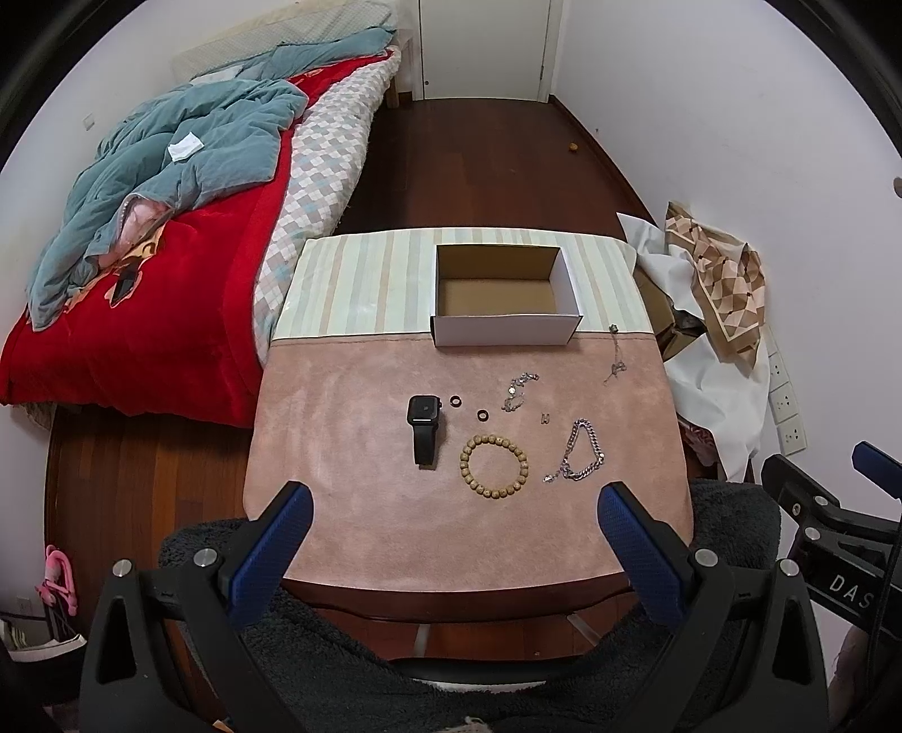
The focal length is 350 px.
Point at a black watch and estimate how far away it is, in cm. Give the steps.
Pixel: (424, 408)
Edges: (417, 464), (426, 395)
Size in the image = sqrt((426 - 417)**2 + (464 - 395)**2) = 70 px
Real size ~ 7.7 cm
Depth = focal length * real size / size in the image = 350 * 7.7 / 70 = 38.5 cm
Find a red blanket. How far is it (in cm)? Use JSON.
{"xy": [173, 347], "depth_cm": 44.7}
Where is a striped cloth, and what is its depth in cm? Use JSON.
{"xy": [355, 283], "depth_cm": 50.1}
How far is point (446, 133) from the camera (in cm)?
152.8
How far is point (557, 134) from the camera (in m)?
1.57
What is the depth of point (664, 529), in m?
0.07
